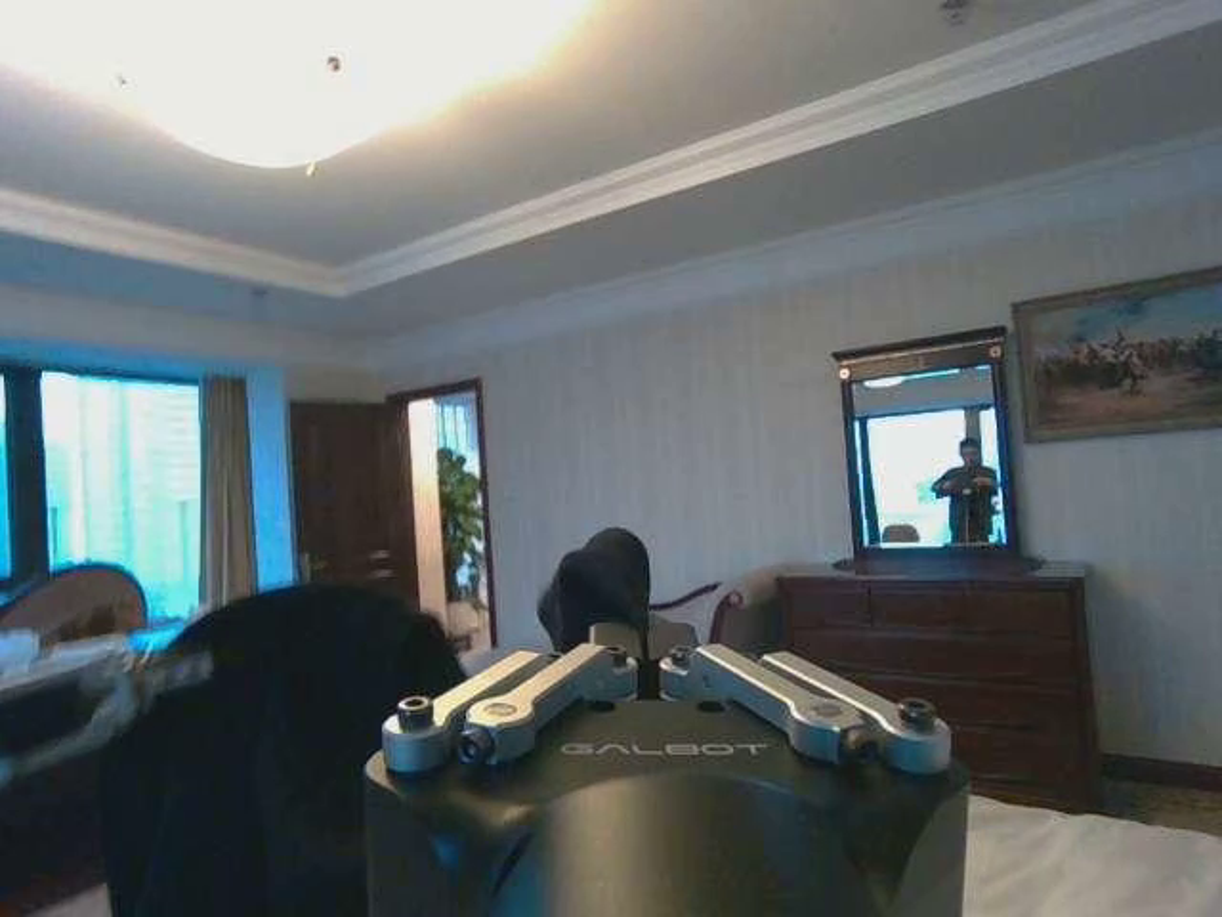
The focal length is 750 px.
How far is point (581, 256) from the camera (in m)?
3.727
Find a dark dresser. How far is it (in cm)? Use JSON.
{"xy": [986, 644], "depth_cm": 282.1}
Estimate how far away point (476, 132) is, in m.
2.618
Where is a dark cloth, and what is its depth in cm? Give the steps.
Position in the image: (974, 511)
Edge pixels: (964, 467), (964, 541)
Size in the image = 541 - 467 = 74 px
Actual size ≈ 32.8 cm
Distance = focal length · actual size / size in the image = 750 · 32.8 / 74 = 332.4 cm
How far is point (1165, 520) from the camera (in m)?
2.905
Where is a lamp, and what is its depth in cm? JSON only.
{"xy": [273, 85], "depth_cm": 155.8}
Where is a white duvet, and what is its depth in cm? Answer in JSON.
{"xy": [1037, 860], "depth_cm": 128.1}
